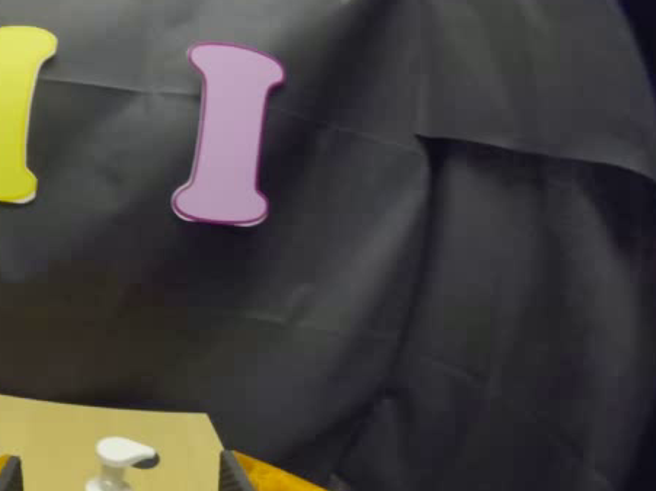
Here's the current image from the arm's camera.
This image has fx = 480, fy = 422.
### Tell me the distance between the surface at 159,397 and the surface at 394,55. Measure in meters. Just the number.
0.931

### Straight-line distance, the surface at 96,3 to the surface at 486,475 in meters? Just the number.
1.194

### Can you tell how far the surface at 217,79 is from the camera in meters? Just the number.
0.742

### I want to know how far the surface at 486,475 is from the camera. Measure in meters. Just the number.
0.826

